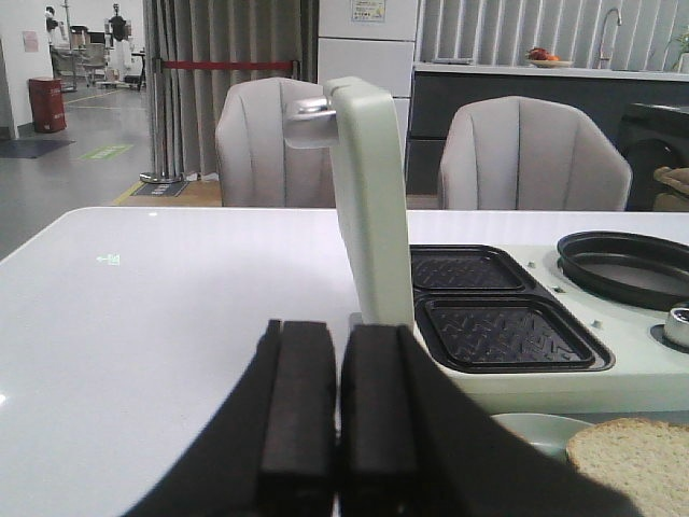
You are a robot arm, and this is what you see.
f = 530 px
[request] Is point 24,284 or point 556,357 the nearer one?
a) point 24,284
b) point 556,357
[reply] b
[request] Point 519,125 nearer to the lens than point 638,391?
a) Yes
b) No
[reply] b
[request] Tell me how far into the scene point 368,343 sits, measured from the camera.
a) 0.104 m
b) 0.066 m
[reply] a
[request] What distance is point 425,259 from the camera at?
a) 0.135 m
b) 0.573 m
c) 0.278 m
d) 1.181 m
[reply] b
[request] Next, the distance between point 425,259 and point 368,343.
a) 0.891 m
b) 0.476 m
[reply] b
